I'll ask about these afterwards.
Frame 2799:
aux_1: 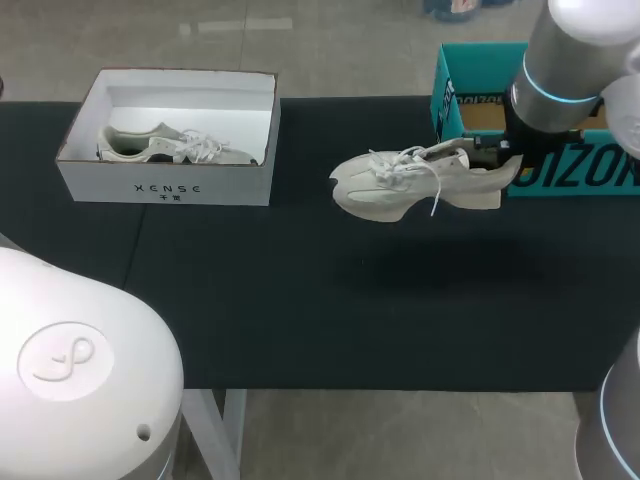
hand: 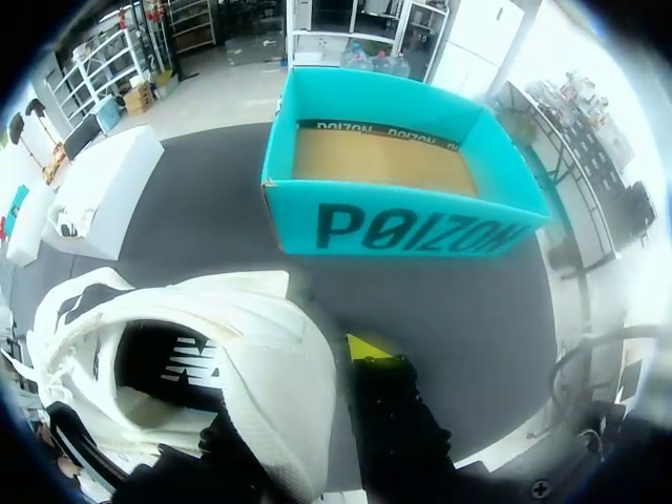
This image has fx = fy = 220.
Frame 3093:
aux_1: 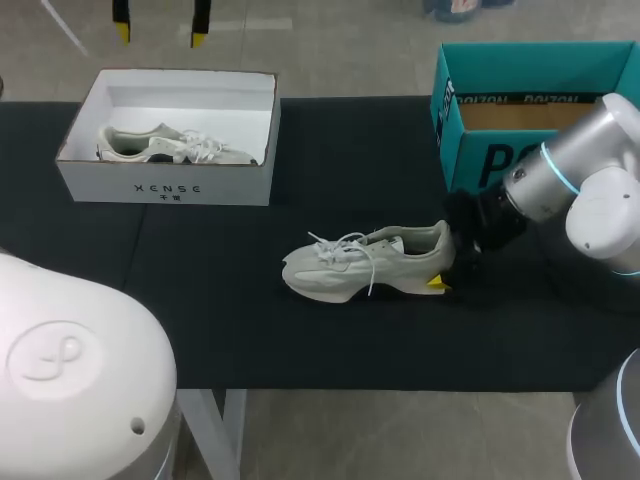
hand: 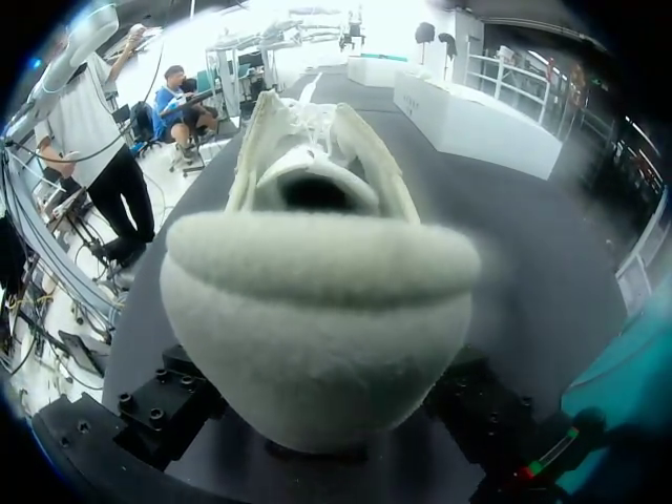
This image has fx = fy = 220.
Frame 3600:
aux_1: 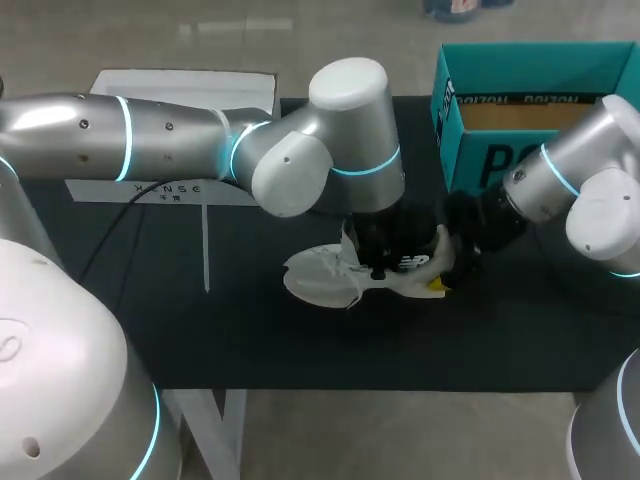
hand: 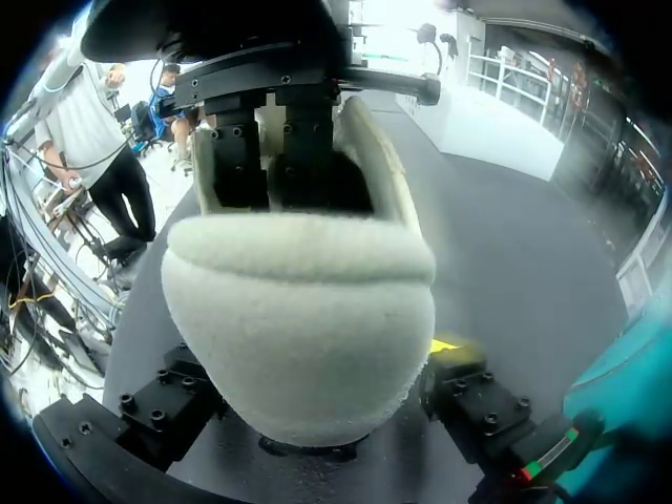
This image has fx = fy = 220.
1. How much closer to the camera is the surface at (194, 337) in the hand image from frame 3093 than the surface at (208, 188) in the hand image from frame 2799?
12.3 inches
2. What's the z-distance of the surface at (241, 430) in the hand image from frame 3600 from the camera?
~3.6 inches
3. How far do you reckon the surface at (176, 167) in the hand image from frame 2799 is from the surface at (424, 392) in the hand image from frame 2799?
~24.5 inches
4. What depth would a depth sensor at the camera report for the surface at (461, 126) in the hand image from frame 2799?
~14.5 inches
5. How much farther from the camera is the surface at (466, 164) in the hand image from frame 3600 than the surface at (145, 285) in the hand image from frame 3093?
4.6 inches
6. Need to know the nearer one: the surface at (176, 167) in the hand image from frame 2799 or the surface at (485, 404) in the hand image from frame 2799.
the surface at (485, 404) in the hand image from frame 2799
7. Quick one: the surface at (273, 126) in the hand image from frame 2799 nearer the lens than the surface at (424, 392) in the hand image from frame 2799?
yes
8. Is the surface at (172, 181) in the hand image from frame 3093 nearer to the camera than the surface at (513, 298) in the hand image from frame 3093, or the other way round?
the surface at (513, 298) in the hand image from frame 3093
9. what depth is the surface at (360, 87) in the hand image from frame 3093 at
~28.6 inches
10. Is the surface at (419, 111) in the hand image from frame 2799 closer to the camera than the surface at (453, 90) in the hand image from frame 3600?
no
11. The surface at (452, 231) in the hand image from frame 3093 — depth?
~7.2 inches
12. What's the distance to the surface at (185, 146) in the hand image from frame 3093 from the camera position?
~73.6 inches
